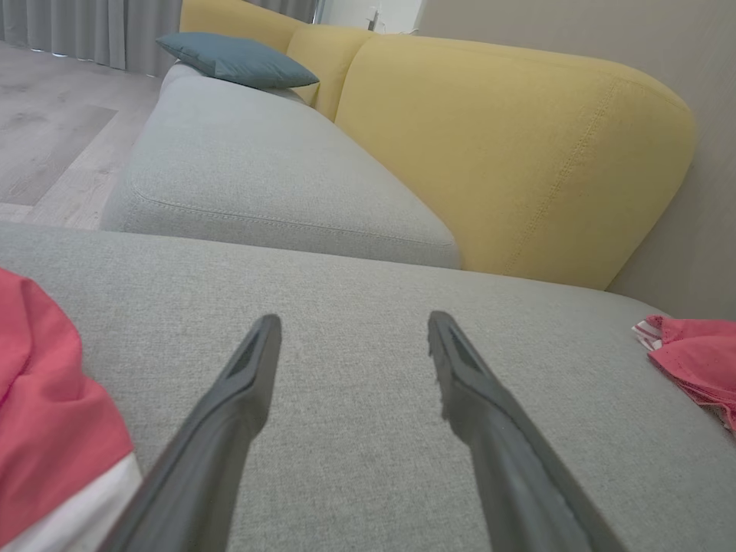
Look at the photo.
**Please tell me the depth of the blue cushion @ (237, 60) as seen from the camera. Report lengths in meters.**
1.372 m

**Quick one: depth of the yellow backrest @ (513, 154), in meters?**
0.657 m

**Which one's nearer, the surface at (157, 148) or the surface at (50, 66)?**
The surface at (157, 148)

